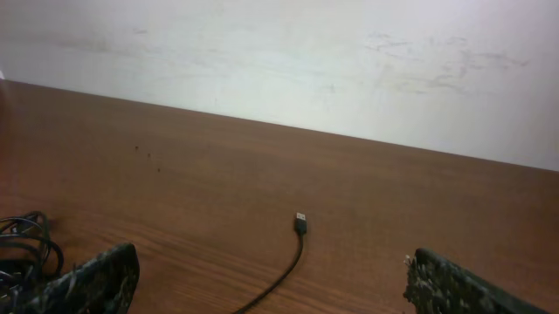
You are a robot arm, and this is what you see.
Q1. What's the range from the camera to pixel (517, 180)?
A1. ~49.0 centimetres

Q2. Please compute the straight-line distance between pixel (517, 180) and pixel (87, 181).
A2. ~70.5 centimetres

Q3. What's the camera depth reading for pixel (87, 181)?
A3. ~41.7 centimetres

